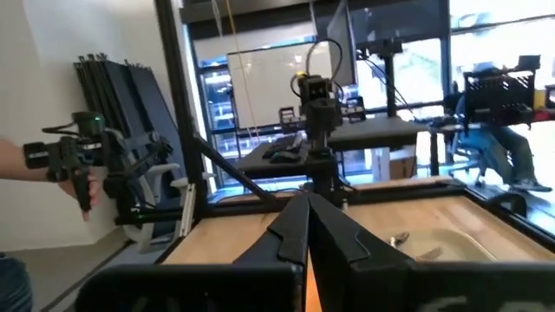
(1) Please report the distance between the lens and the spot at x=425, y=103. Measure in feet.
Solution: 11.7 feet
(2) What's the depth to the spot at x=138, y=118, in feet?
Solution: 9.1 feet
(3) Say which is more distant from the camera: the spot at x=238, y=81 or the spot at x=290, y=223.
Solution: the spot at x=238, y=81
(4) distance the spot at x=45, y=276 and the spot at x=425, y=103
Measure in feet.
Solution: 14.0 feet
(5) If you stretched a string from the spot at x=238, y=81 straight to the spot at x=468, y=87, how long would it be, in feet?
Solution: 8.0 feet
